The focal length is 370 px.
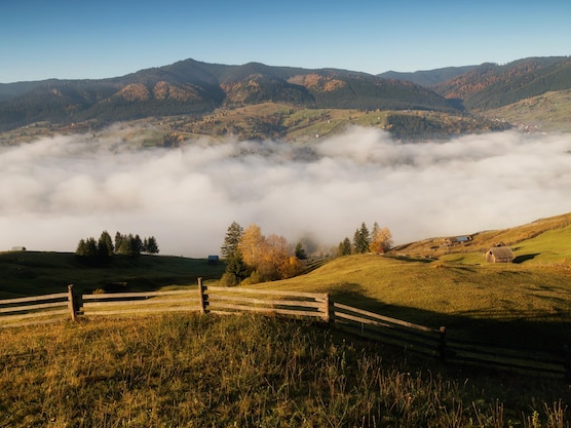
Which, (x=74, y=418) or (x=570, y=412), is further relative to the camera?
(x=570, y=412)

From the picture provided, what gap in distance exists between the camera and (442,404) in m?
12.5

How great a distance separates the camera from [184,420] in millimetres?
10775

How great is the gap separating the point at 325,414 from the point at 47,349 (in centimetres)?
1319

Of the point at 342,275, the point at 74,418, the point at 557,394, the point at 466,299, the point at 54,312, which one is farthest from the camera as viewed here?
the point at 342,275

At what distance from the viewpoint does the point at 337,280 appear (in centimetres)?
4785

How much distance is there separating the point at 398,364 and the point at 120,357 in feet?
39.8

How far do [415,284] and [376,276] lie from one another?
6.89 m

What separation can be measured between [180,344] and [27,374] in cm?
569

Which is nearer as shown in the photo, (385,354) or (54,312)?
(385,354)

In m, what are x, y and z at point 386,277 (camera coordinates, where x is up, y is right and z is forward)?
(-7.79, 12.31, 45.43)

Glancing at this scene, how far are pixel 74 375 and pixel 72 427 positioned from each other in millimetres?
3692

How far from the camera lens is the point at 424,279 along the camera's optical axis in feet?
139

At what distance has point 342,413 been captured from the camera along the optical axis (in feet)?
37.1

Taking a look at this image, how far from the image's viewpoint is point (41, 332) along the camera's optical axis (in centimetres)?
2071

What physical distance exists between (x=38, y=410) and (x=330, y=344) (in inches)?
443

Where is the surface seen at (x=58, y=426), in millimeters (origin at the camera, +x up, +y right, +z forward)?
(-6046, -6453, 10579)

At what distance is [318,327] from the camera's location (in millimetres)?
19466

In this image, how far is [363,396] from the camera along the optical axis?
1237 centimetres

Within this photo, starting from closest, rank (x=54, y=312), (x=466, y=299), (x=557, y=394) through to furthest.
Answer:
(x=557, y=394), (x=54, y=312), (x=466, y=299)

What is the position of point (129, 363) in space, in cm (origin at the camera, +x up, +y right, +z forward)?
(-594, -614, 1472)

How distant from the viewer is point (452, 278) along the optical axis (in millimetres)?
42318

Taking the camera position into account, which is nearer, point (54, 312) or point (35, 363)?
point (35, 363)
